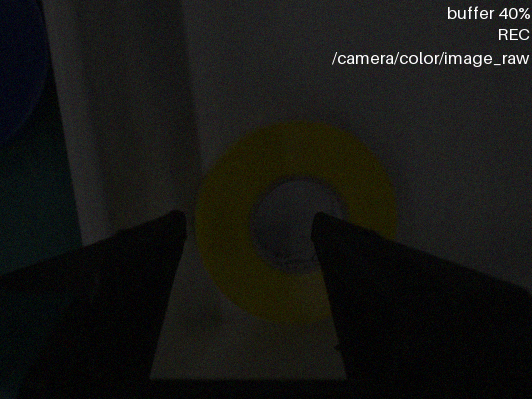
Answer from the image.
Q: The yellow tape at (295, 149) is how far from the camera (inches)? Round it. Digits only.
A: 8
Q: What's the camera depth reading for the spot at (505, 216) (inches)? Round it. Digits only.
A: 9
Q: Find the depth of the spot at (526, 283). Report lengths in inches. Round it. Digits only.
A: 9
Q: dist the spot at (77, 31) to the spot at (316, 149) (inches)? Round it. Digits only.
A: 3
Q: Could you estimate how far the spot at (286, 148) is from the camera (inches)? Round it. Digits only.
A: 8
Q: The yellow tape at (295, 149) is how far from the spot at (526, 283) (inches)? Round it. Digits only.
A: 5
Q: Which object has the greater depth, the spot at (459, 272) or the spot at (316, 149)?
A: spot at (316, 149)
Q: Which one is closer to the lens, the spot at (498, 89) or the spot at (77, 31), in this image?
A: spot at (77, 31)
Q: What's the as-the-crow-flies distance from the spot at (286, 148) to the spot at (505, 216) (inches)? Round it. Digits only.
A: 4
